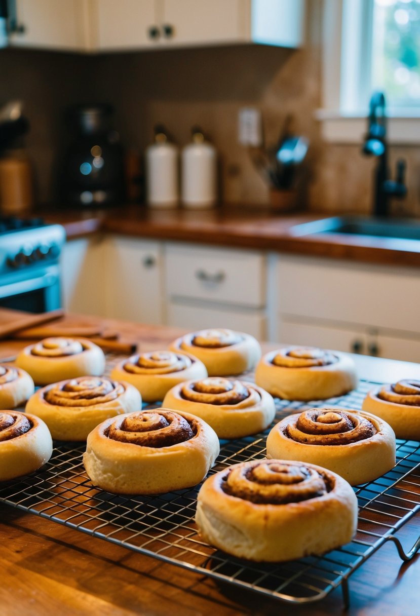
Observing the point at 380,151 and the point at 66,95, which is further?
the point at 66,95

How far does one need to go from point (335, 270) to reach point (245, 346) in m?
1.10

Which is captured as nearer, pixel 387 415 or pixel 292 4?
pixel 387 415

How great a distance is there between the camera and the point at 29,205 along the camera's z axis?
328cm

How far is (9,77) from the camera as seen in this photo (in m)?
3.28

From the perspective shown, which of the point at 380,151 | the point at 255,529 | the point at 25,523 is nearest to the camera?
the point at 255,529

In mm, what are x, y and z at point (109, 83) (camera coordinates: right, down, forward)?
(-520, -1166, 3713)

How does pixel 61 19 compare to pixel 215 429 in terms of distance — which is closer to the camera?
pixel 215 429

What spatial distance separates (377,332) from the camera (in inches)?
93.0

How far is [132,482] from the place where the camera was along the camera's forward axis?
0.90 meters

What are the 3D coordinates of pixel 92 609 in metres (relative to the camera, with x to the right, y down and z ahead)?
(-0.12, 0.30, 0.71)

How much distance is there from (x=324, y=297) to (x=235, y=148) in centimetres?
117

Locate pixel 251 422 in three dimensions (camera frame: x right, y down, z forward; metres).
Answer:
(0.06, 0.17, 1.08)

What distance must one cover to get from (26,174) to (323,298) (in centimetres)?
155

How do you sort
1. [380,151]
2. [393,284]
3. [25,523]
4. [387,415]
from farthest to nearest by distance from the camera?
[380,151], [393,284], [387,415], [25,523]

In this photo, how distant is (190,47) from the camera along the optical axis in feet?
10.8

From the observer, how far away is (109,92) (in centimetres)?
373

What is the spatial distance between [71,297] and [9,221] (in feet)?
1.30

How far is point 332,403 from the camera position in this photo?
1216mm

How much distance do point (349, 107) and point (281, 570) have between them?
2.58 m

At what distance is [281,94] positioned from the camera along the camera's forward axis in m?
3.16

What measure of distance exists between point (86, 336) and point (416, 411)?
742 millimetres

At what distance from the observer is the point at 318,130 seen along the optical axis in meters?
3.09
